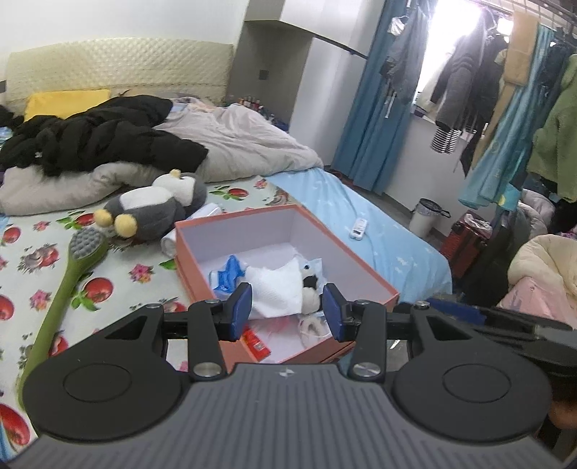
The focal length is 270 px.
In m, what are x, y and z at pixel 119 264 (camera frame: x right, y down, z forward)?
(-0.375, 0.085, 0.514)

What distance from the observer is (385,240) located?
2.799ft

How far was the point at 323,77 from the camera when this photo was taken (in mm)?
2034

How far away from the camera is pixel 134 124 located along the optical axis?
80.9 centimetres

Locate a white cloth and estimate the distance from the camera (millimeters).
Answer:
(277, 288), 486 millimeters

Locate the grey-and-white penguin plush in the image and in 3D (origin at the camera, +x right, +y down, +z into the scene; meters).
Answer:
(155, 209), at (-0.295, -0.038, 0.549)

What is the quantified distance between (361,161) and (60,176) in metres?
2.428

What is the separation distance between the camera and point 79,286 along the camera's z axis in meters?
0.427

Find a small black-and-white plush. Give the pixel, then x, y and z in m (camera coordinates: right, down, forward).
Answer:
(311,288), at (0.045, 0.123, 0.524)

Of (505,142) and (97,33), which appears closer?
(505,142)

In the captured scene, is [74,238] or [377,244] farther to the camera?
[377,244]

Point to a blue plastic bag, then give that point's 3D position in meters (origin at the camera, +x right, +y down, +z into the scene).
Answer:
(225,276), at (-0.118, 0.093, 0.495)

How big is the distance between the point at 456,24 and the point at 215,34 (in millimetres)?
1900

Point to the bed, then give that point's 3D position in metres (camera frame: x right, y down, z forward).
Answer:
(379, 231), at (0.315, 0.015, 0.905)

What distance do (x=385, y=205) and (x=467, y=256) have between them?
1.087 m

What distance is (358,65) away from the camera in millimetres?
2164

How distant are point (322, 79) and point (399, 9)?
1.131 meters

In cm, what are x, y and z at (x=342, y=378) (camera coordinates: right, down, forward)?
(1.3, 3.7, 5.7)

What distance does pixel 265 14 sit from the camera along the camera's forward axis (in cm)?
153.8

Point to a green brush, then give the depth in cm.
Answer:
(65,284), 39.1 cm

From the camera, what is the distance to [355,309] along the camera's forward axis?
108mm

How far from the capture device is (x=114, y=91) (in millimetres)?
1448
